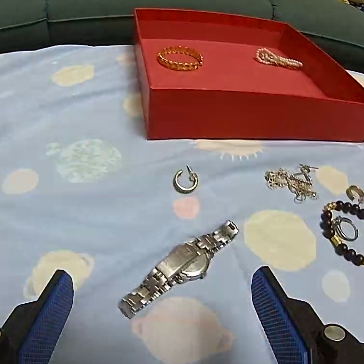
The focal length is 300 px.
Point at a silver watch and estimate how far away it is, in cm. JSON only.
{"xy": [179, 266], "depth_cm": 17.2}
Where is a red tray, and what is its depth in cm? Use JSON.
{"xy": [258, 120], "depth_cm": 23.8}
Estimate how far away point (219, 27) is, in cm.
38.6
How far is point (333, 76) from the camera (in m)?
0.31
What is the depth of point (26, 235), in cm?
17.9
